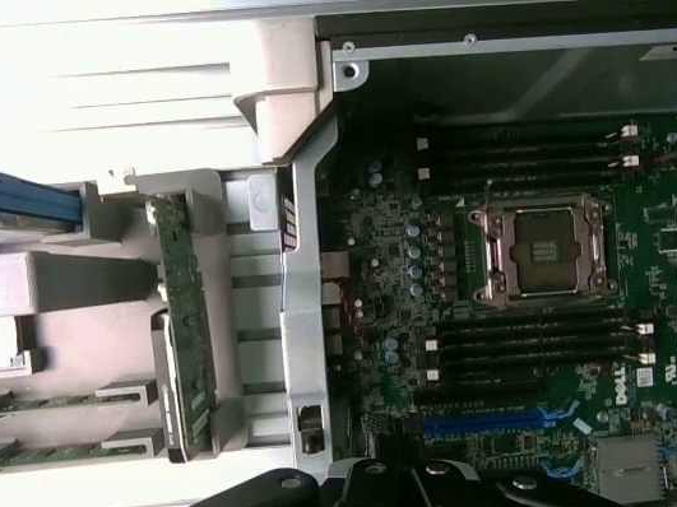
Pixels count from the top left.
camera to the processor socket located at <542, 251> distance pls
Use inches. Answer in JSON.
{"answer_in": 13.6}

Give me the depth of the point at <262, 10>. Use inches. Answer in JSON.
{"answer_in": 14.9}

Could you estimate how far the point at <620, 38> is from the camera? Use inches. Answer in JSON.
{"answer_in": 8.6}

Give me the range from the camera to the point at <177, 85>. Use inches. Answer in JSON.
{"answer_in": 15.0}

